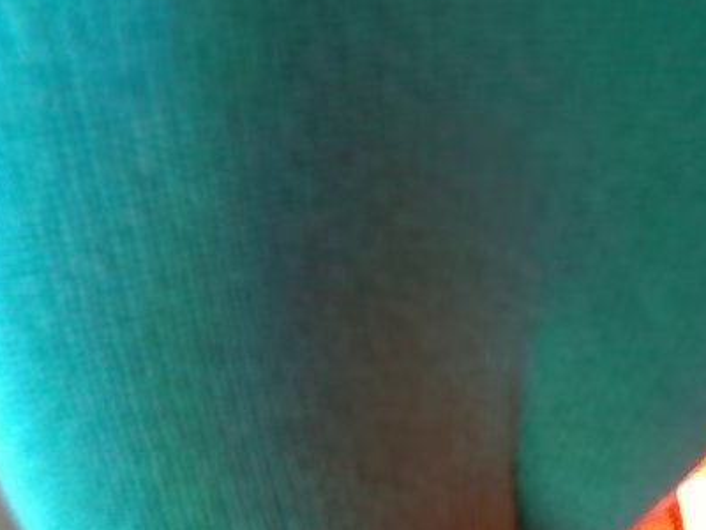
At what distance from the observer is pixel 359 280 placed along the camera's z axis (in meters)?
0.053

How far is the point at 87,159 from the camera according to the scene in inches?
1.97

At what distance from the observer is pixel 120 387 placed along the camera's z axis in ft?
0.167

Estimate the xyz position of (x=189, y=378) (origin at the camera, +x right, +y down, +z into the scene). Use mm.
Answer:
(-12, 9, 51)

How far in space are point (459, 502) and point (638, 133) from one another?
3.3cm

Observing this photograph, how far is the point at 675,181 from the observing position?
0.187ft

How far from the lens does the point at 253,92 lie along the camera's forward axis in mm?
52

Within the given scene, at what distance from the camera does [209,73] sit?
0.168 ft

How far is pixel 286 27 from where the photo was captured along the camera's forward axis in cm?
5.2

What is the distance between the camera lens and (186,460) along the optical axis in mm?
51

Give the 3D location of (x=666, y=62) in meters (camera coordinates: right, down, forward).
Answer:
(0.024, -0.015, 0.055)

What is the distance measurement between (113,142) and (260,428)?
0.078 feet

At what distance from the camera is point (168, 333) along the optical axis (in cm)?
5.1

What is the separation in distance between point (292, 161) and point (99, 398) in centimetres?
2.3

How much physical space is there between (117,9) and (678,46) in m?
0.042

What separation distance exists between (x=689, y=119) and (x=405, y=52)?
2.3 centimetres

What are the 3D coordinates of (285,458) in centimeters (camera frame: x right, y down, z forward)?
(-0.5, 1.5, 5.2)
